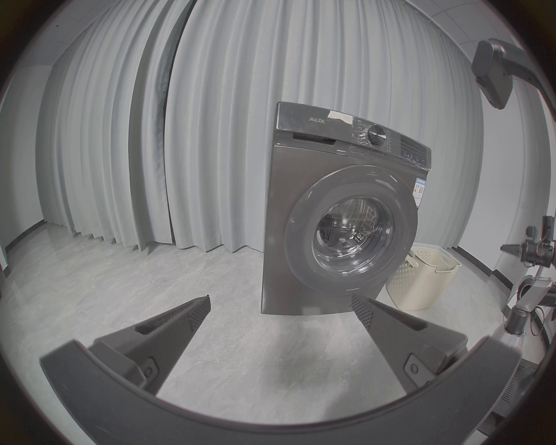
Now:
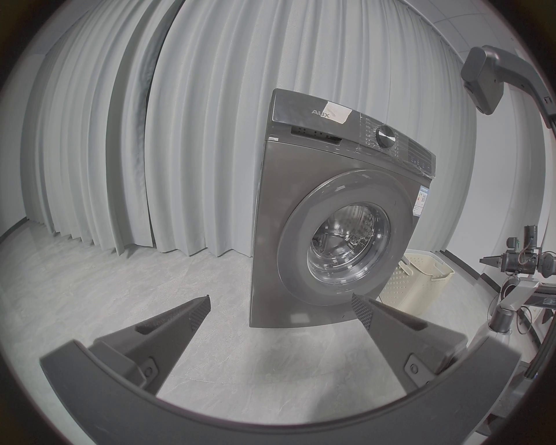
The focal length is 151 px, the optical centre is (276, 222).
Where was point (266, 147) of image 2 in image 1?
[273, 150]
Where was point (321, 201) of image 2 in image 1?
[320, 194]
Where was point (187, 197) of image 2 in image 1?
[204, 197]
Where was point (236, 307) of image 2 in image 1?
[249, 297]
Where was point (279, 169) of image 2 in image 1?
[285, 169]
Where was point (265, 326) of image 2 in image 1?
[276, 313]
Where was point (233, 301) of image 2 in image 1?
[247, 291]
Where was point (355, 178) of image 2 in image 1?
[350, 174]
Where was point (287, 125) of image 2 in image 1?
[289, 132]
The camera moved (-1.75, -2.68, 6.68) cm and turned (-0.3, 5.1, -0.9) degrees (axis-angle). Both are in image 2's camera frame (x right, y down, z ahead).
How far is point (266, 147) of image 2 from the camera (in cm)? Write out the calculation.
Match in image 1: (273, 150)
Lens distortion: small
Corrected for the turn = (273, 150) rotated by (0.3, -5.1, 0.9) degrees = (261, 148)
Shift in x = 261 - 266 = -5 px, too small to triangulate
Depth ≈ 31.0 cm
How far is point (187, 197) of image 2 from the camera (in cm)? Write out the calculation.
Match in image 1: (204, 197)
Lens distortion: too large to triangulate
Depth ≈ 81.6 cm
